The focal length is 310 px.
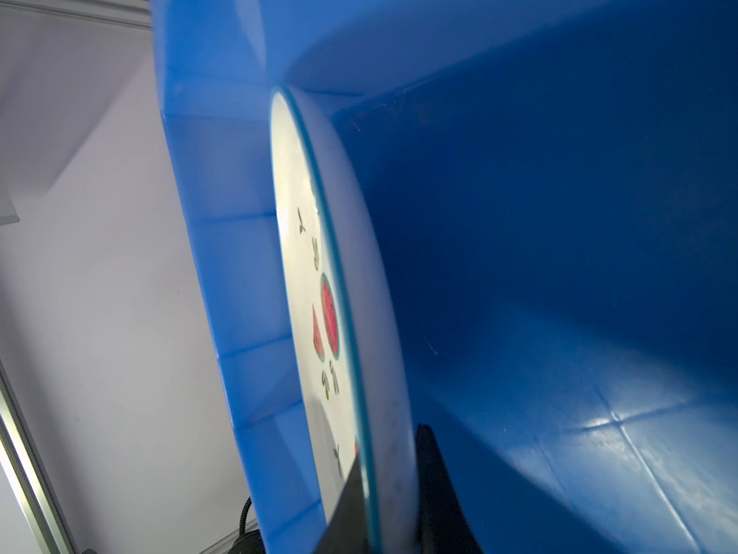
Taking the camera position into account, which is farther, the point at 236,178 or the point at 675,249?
the point at 236,178

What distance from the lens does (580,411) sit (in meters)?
0.102

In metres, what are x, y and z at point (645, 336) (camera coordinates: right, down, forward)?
(0.077, 0.015, 0.081)

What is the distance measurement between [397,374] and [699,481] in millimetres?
90

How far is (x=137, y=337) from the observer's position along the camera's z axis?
24.60 inches

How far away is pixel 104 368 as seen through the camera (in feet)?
1.999

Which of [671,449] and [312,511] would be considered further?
[312,511]

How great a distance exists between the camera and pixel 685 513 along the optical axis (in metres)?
0.081

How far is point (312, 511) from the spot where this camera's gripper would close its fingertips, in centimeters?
14.2

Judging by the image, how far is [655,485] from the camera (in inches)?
3.41

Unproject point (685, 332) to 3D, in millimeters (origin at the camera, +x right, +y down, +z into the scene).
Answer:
(81, 13, 73)

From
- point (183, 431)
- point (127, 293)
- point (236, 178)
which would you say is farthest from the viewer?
point (183, 431)

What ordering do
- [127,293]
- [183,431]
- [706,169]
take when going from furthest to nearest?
[183,431] → [127,293] → [706,169]

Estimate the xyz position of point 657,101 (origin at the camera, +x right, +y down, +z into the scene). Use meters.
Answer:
(0.069, -0.039, 0.067)

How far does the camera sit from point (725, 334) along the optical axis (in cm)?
6.7

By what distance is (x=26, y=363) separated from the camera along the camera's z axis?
55.6 cm

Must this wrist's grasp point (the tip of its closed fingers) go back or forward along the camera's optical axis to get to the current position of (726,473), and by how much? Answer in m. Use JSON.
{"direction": "back", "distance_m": 0.024}

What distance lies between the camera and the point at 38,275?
544 mm

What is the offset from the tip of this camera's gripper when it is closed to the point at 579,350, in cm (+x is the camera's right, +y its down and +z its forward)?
(6.2, -2.5, 0.2)

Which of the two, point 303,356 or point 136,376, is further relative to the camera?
point 136,376

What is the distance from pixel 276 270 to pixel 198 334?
20.41 inches

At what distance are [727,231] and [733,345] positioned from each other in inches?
1.00

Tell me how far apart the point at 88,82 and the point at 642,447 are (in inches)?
29.91

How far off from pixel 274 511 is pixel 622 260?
226mm

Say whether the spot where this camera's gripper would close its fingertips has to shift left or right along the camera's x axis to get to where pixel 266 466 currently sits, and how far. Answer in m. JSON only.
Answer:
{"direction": "left", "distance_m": 0.079}

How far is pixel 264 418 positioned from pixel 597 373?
250 mm

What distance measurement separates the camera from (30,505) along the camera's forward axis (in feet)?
1.833
